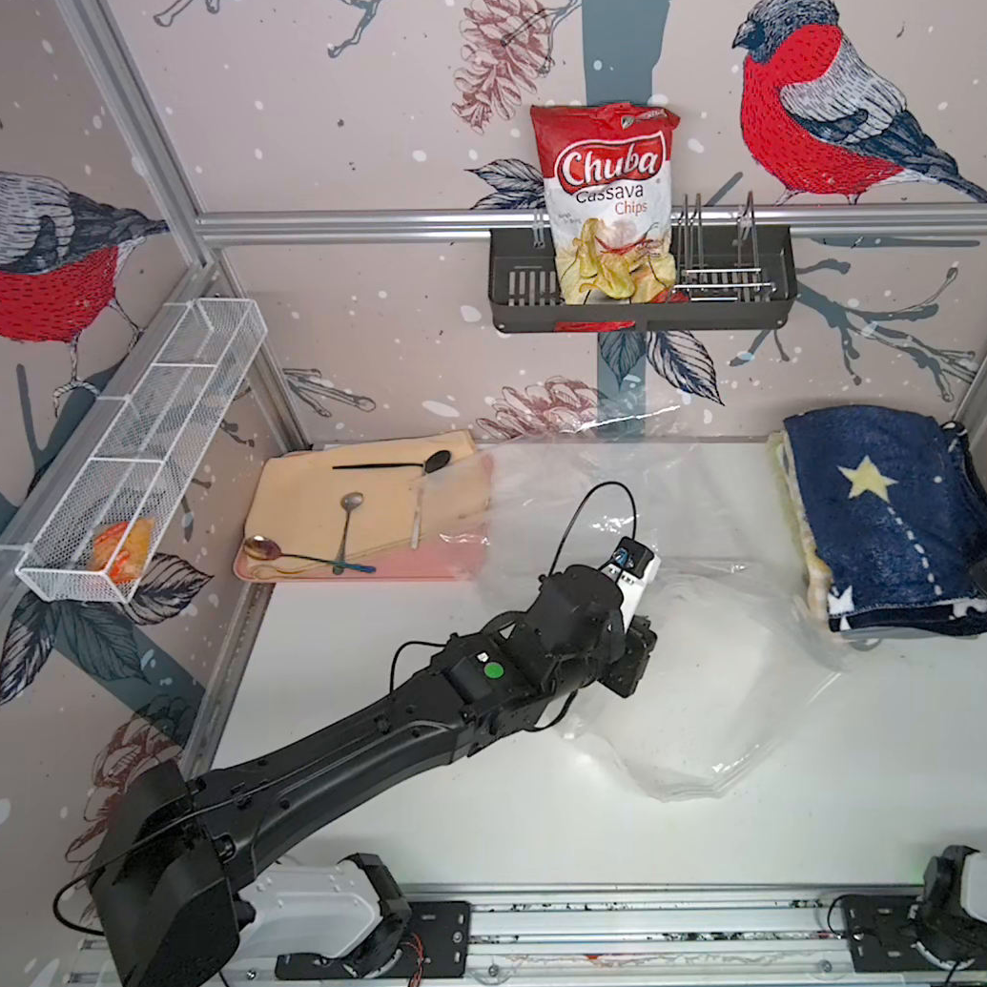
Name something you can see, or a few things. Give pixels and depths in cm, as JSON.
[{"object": "beige wooden cutting board", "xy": [413, 488], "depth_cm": 116.7}, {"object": "red Chuba chips bag", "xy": [607, 188], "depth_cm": 83.2}, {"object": "silver white-handled spoon", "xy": [422, 477], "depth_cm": 117.0}, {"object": "pink tray", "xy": [409, 505], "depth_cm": 114.6}, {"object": "black spoon", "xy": [436, 461], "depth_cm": 120.6}]
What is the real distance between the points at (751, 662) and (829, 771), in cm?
17.0
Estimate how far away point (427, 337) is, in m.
1.135
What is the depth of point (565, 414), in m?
1.252
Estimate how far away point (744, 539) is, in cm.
109.2
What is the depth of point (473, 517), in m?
1.119
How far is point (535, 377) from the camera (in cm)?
118.8
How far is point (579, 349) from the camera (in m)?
1.164
